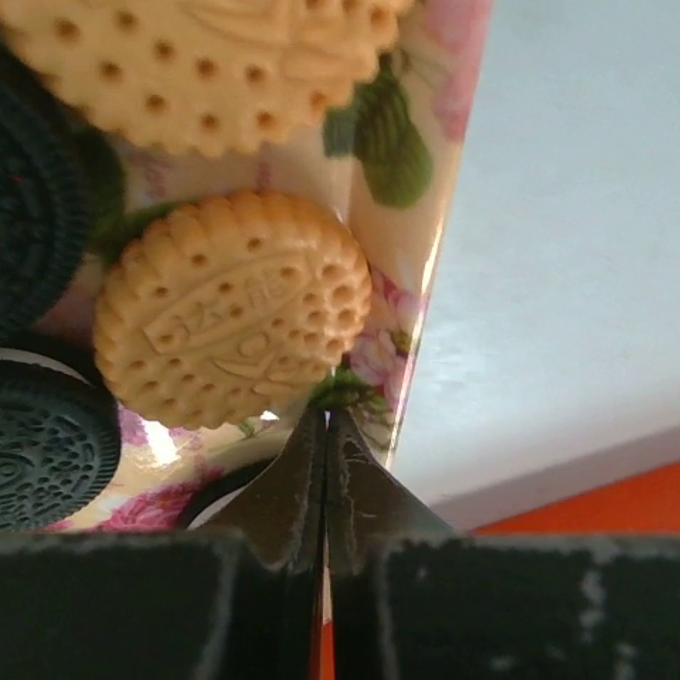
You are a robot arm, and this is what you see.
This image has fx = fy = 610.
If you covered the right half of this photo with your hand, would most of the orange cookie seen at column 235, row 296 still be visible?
yes
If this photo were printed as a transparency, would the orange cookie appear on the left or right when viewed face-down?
right
